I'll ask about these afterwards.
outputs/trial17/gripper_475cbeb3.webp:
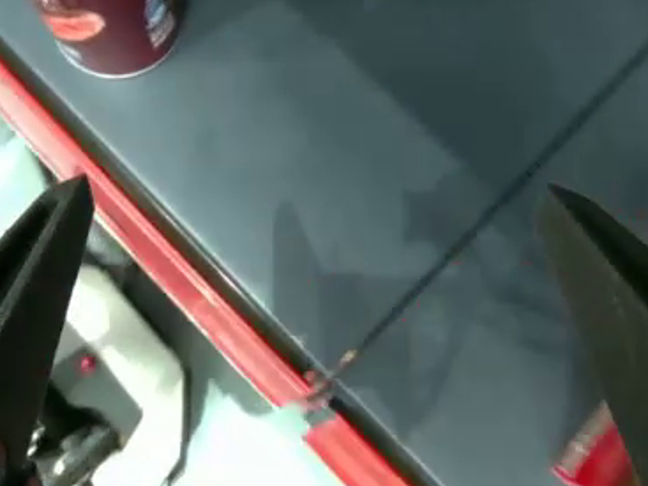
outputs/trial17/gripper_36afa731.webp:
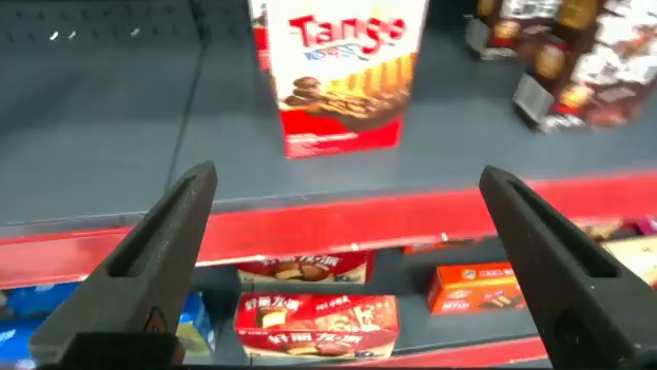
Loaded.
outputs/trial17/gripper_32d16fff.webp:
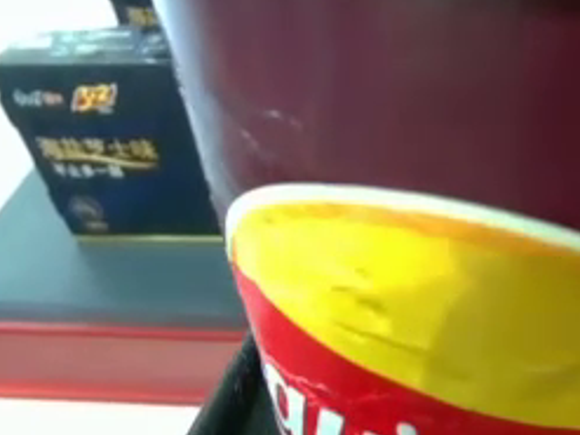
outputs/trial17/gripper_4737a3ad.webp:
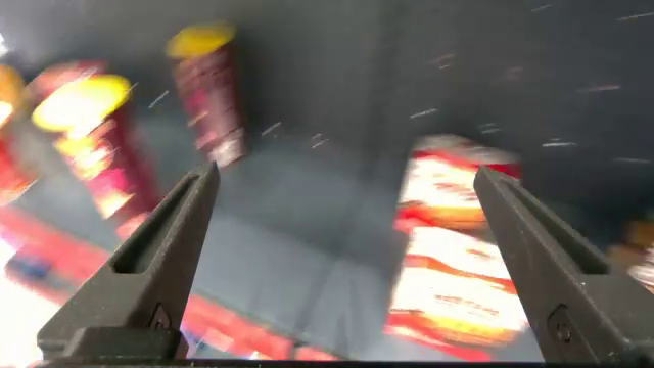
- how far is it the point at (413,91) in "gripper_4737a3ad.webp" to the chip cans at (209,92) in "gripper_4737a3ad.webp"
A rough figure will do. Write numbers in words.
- Thirty centimetres.
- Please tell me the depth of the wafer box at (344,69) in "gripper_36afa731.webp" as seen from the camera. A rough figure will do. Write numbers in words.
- Twenty-five centimetres.
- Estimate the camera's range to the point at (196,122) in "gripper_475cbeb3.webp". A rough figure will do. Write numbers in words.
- Twenty-nine centimetres.
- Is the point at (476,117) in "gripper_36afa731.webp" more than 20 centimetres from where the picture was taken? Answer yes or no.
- Yes.
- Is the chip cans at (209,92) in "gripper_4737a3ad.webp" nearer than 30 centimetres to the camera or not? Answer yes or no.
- No.
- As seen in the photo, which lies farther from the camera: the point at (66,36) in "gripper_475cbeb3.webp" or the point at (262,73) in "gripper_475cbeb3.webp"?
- The point at (262,73) in "gripper_475cbeb3.webp".
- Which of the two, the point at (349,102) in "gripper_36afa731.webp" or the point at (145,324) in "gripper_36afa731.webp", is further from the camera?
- The point at (349,102) in "gripper_36afa731.webp".
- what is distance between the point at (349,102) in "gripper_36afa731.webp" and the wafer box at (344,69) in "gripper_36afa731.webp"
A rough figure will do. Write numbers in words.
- Three centimetres.
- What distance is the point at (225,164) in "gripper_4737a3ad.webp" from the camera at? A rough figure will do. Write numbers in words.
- Fifty-seven centimetres.
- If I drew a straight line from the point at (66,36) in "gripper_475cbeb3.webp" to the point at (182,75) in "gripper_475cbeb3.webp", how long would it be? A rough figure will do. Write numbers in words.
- Six centimetres.
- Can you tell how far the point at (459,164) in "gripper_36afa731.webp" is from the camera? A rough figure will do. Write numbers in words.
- Twenty-eight centimetres.
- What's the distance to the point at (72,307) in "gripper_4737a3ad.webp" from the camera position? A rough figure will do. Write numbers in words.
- Seven centimetres.
